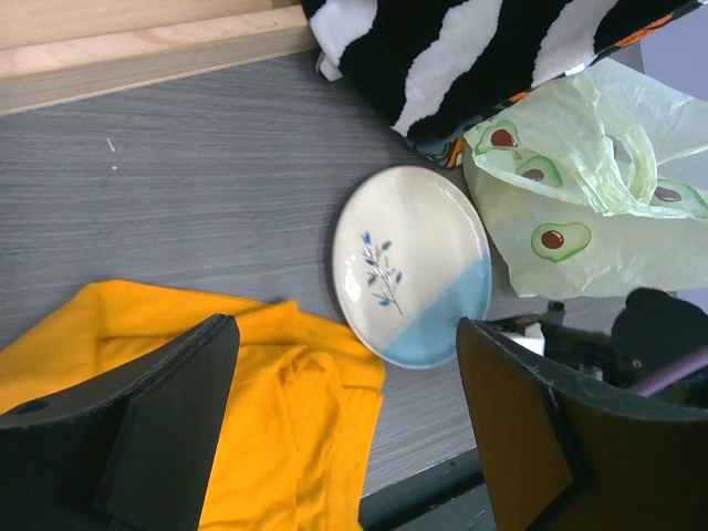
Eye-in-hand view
distance from fingertips to the plate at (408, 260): 12.2 inches
